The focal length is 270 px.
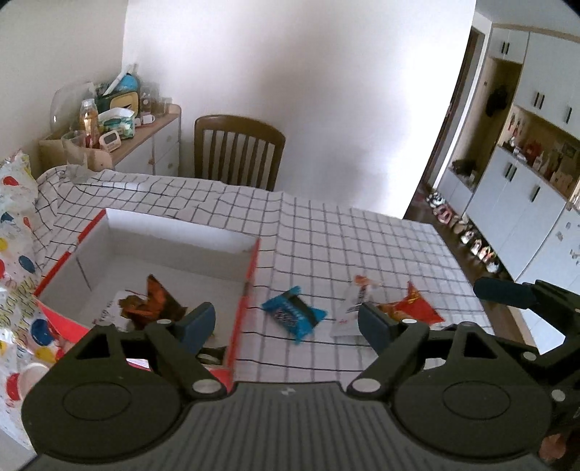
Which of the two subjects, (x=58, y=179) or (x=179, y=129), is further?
(x=179, y=129)

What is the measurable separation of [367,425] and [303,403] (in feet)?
0.049

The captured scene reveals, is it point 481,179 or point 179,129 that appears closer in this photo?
point 179,129

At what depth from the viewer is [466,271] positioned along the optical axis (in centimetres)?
191.4

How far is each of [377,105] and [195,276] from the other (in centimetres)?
111.6

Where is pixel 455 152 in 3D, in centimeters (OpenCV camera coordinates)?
(196.6, -102.6, 260.0)

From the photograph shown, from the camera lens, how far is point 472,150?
2.516 metres

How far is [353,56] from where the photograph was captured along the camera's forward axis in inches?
37.88

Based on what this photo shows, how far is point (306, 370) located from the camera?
1.166 ft

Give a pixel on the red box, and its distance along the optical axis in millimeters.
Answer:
(250, 275), 341 millimeters

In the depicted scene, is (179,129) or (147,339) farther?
(179,129)

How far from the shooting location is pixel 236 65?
1.003 meters

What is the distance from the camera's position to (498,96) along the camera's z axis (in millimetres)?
1955

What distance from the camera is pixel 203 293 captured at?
424 mm

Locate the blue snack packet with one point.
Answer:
(293, 313)

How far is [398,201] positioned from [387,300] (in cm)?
109.9

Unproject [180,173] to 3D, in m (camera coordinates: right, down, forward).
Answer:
(-0.567, -0.361, 1.338)

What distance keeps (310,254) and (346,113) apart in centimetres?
88.2

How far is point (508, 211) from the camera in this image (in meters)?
1.736

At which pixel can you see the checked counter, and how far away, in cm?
[362,246], 60.4 cm
